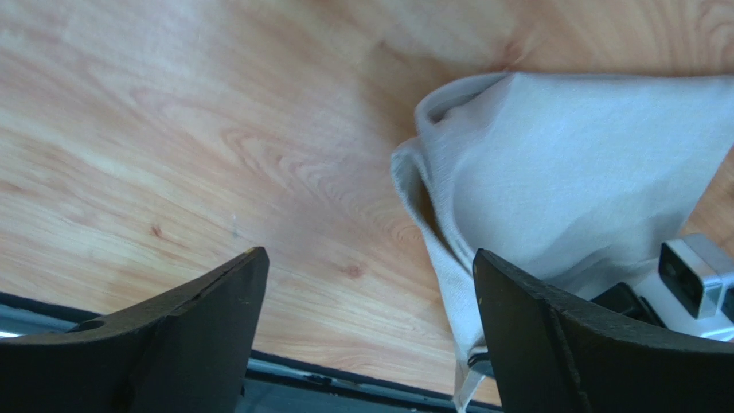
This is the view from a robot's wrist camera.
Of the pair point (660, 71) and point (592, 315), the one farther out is point (660, 71).
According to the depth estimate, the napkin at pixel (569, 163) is 9.7 inches from the camera.
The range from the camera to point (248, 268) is 4.9 inches.
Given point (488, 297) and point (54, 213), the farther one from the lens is point (54, 213).
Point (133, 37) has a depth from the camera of 6.3 inches.
